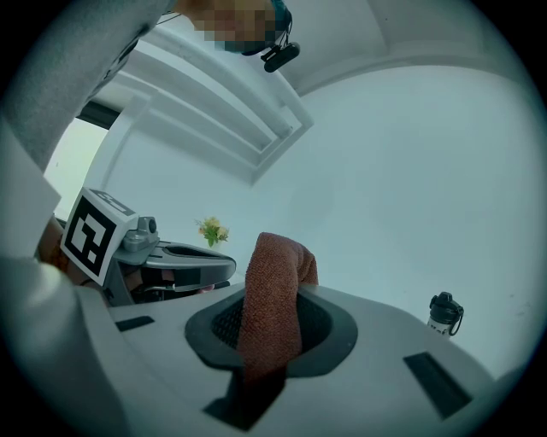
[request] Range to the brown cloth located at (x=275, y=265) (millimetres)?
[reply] roughly 86 mm
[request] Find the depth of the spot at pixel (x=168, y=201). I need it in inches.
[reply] roughly 25.0 in
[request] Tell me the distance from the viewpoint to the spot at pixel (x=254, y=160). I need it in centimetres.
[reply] roughly 106.5 cm
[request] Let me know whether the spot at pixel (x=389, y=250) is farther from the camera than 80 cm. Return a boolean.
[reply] false
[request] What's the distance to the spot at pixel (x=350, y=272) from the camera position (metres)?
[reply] roughly 0.457 m
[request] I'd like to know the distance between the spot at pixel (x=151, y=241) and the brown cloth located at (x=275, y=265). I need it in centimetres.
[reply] roughly 15.0 cm
